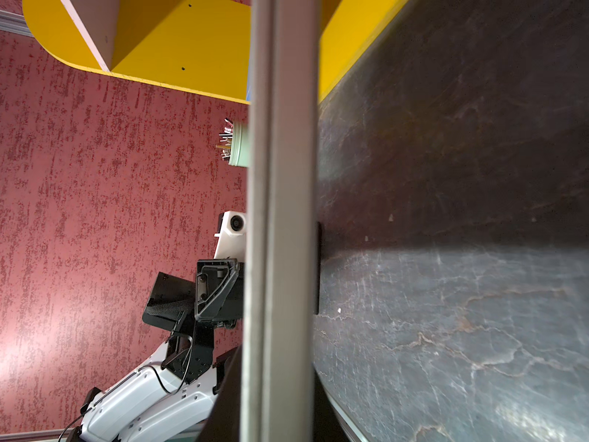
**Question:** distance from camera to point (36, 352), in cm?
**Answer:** 58.7 centimetres

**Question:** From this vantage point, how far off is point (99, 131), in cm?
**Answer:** 67.3 centimetres

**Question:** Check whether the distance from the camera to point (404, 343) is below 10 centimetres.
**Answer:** nope

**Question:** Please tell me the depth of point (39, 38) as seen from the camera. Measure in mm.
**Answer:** 376 millimetres

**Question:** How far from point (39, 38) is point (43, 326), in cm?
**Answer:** 64.5 centimetres

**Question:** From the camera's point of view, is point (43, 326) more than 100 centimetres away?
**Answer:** nope

